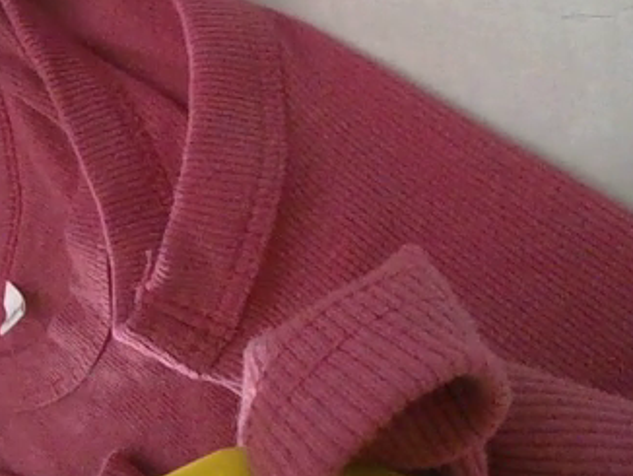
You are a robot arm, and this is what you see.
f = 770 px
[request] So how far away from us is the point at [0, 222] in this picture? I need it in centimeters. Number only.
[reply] 23.6
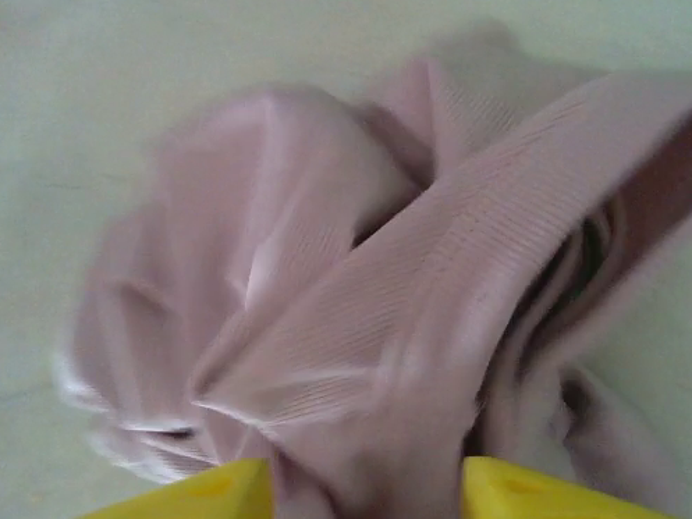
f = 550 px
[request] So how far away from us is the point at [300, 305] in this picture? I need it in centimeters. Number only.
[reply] 14.5
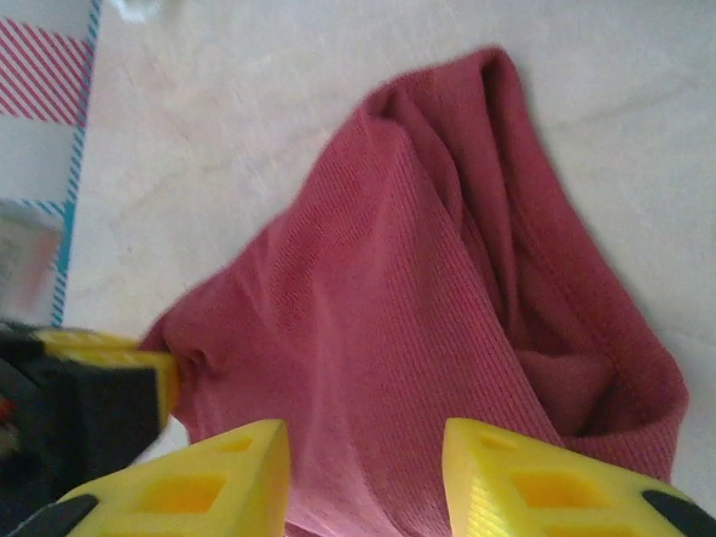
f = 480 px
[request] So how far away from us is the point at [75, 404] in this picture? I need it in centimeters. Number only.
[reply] 18.1
